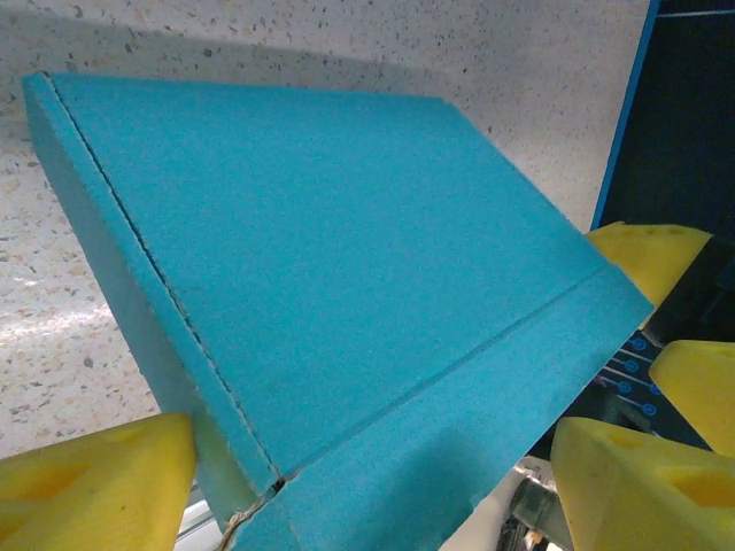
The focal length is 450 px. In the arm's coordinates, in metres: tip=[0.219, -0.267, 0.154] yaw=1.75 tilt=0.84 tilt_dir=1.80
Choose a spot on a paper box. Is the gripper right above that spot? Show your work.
Paper box: at (333, 264)
Spot straight below the gripper: (373, 439)
Error right in the picture ≈ 0.023 m (measured parallel to the ground, though from here the point appears left of the landing spot)
Error up in the picture ≈ 0.021 m
Picture right, in the arm's axes = (cos(yaw), sin(yaw)) = (cos(1.75), sin(1.75)) = (-0.178, 0.984)
Picture up, in the arm's axes = (-sin(yaw), cos(yaw)) = (-0.984, -0.178)
Move = error right × picture right + error up × picture up = 0.023 × (-0.178, 0.984) + 0.021 × (-0.984, -0.178) = (-0.025, 0.019) m
New position = tip + move = (0.219, -0.267) + (-0.025, 0.019) = (0.194, -0.248) m
Distance to move = √((-0.025)² + 0.019²) = 0.031 m
Lined up (within 0.02 m)? 0.031 ≥ 0.02, so no
